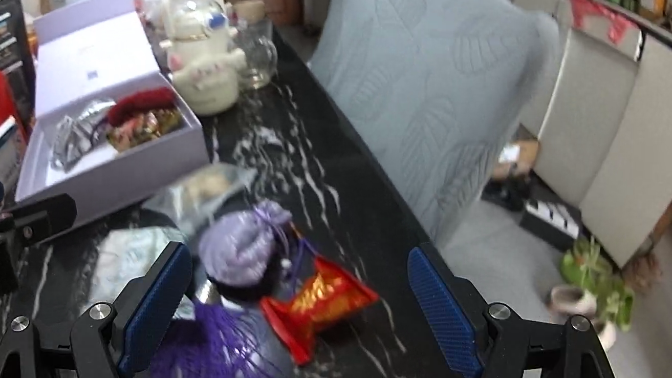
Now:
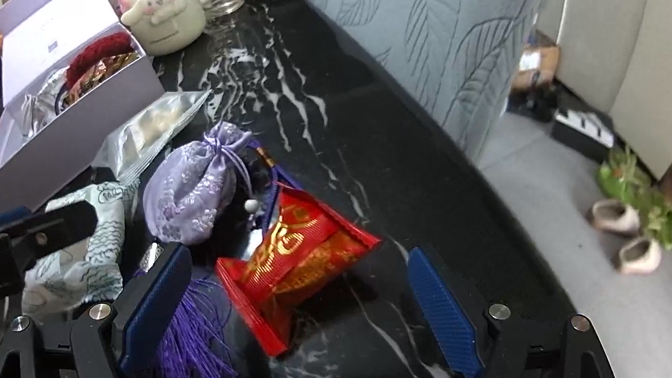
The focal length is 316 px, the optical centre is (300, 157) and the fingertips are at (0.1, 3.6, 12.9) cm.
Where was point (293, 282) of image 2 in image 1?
[325, 316]
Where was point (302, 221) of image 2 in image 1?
[332, 278]
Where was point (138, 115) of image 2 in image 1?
[192, 177]
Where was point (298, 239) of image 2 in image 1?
[330, 289]
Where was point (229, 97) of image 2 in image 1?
[261, 174]
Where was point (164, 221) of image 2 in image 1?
[224, 266]
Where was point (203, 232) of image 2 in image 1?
[255, 279]
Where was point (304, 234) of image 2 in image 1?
[333, 286]
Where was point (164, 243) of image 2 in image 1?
[218, 281]
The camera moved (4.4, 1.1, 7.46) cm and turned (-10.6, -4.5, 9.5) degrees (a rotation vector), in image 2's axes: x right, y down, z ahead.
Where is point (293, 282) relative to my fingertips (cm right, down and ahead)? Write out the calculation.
Match in image 1: (325, 316)
Lens distortion: too large to triangulate
Estimated depth ≈ 10.9 cm
Right of the camera ≈ -0.3 cm
Down from the camera ≈ 4.6 cm
From the fingertips = (right, down, depth) - fingertips = (-0.3, 4.6, 10.9) - (0.1, 3.6, 12.9) = (-0.4, 1.0, -2.0) cm
Would closing now pinch that exact spot? yes
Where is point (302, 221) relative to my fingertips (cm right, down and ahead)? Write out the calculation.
Match in image 1: (332, 278)
Lens distortion: too large to triangulate
Estimated depth ≈ 12.1 cm
Right of the camera = (x - centre x) × depth / focal length = (302 - 300) × 12.1 / 316 = 0.1 cm
Down from the camera = (y - centre y) × depth / focal length = (221 - 157) × 12.1 / 316 = 2.5 cm
From the fingertips = (right, down, depth) - fingertips = (0.1, 2.5, 12.1) - (0.1, 3.6, 12.9) = (0.0, -1.1, -0.8) cm
Would closing now pinch that exact spot? maybe
